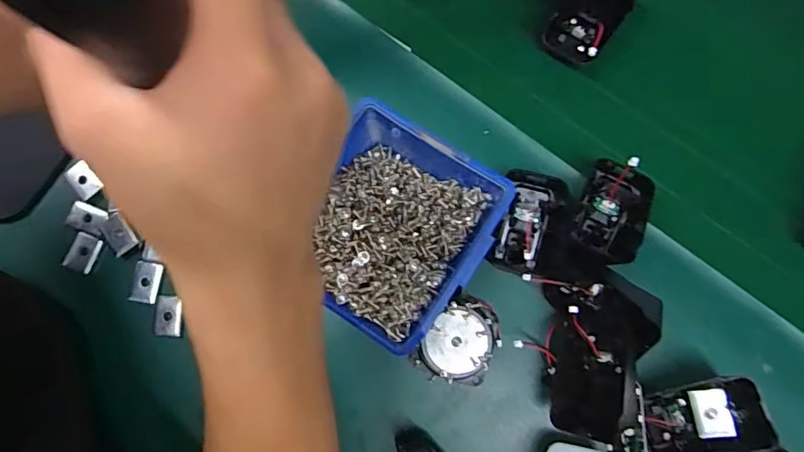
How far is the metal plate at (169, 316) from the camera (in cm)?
35.4
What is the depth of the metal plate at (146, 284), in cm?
35.9
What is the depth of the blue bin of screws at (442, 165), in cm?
33.3
